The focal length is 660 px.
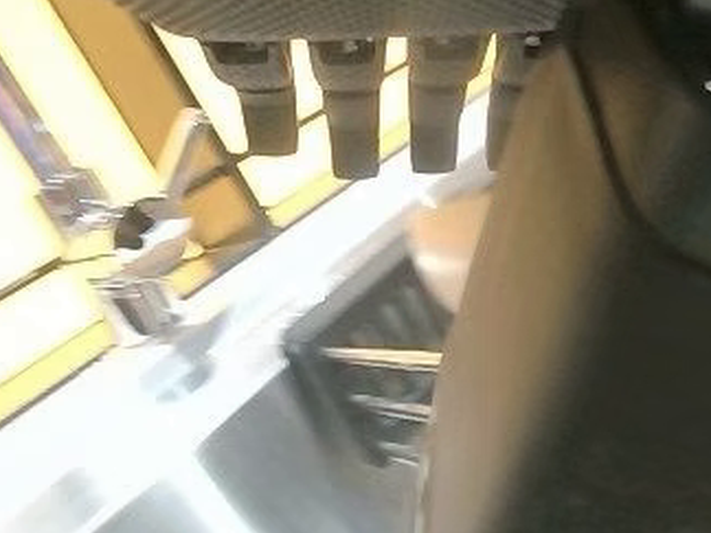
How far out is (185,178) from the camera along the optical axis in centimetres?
33.9

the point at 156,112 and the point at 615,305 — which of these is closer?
the point at 615,305

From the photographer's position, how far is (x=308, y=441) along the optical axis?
15.10 inches

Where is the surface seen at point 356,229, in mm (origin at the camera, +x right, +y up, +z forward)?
(1, 24, 433)

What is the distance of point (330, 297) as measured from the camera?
392mm

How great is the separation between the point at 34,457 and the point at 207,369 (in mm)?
84

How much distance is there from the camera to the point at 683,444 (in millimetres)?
63

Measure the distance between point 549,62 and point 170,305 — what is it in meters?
0.32

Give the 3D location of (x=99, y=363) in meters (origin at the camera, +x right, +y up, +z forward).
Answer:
(-0.123, -0.046, 0.342)

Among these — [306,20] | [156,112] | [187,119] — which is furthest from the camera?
[156,112]

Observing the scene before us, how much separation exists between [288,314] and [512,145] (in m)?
0.32

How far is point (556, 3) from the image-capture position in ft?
0.20

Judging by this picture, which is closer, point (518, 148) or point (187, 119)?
point (518, 148)

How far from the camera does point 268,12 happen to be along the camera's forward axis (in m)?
0.07

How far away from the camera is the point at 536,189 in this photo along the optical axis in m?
0.06

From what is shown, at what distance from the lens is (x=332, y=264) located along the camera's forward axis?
41.0cm

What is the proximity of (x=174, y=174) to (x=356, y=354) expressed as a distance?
0.418 ft

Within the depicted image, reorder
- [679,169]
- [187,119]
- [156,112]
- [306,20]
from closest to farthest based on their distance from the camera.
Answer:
[679,169] < [306,20] < [187,119] < [156,112]

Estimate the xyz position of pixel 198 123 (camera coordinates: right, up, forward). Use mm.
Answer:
(-78, 71, 337)

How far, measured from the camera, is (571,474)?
6.9 cm

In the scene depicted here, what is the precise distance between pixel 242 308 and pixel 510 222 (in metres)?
0.32
